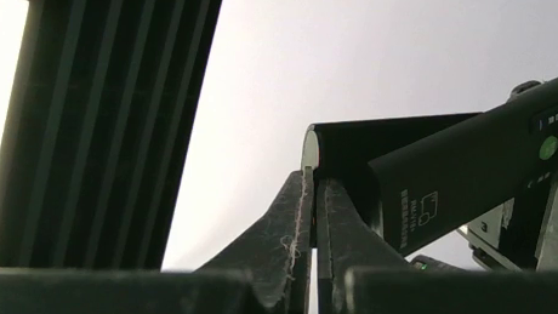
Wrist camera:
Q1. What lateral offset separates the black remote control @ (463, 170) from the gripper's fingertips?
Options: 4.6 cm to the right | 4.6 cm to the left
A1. 4.6 cm to the right

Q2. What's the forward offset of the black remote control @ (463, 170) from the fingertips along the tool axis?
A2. 1.1 cm.

